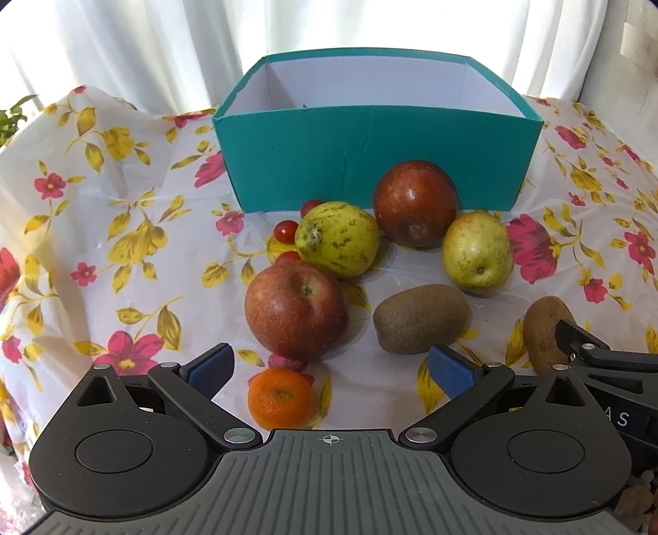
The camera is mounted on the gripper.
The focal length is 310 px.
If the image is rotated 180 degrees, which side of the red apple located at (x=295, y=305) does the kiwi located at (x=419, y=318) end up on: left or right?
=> left
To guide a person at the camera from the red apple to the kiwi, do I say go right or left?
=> right
